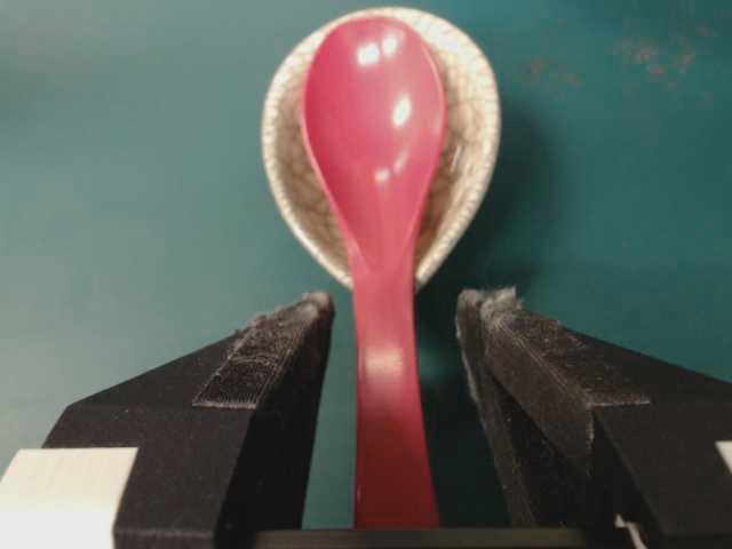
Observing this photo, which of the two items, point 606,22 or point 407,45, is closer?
point 407,45

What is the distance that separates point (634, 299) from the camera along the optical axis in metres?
0.190

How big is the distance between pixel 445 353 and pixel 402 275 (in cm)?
2.6

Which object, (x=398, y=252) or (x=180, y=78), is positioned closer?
(x=398, y=252)

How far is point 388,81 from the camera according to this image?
0.668 feet

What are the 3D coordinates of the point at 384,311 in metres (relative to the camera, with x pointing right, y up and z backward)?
(0.006, -0.006, -0.175)

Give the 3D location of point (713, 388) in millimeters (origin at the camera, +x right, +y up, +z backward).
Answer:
(46, -13, -97)

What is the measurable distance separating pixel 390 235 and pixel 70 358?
0.319ft

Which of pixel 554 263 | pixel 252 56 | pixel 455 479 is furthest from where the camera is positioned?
pixel 252 56

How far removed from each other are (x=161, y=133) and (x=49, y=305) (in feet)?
0.217

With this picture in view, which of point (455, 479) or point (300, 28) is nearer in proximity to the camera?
point (455, 479)

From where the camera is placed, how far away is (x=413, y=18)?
0.685 ft

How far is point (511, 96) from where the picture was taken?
22.7 centimetres

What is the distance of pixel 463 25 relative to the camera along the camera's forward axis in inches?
9.57

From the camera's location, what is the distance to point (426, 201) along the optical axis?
0.604 feet

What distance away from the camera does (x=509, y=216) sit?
207 mm

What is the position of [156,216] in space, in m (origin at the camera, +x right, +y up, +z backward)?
(-0.062, 0.021, -0.225)

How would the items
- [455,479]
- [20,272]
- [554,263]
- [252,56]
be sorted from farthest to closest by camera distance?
1. [252,56]
2. [20,272]
3. [554,263]
4. [455,479]

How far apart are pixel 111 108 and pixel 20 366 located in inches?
3.67

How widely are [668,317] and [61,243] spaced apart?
0.174m

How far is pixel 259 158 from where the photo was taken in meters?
0.230

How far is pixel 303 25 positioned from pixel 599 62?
9.9 cm

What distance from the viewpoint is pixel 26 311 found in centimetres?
21.6
